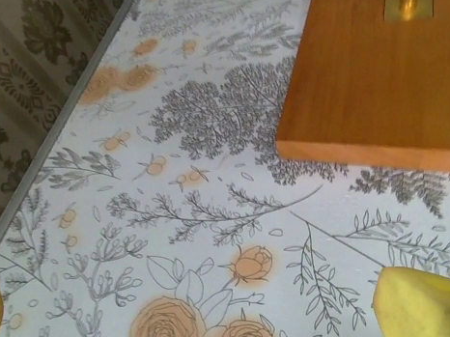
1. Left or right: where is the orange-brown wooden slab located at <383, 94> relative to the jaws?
Right.
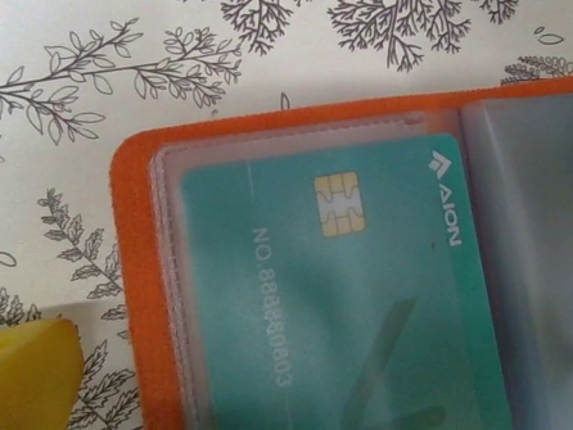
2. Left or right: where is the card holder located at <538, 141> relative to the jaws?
Right.
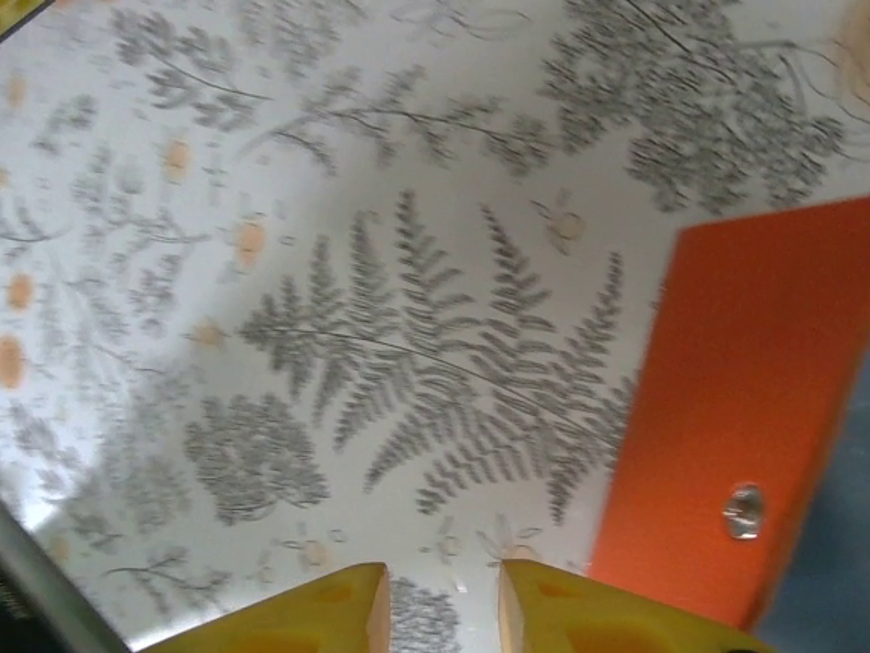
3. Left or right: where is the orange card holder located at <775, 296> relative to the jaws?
Right.
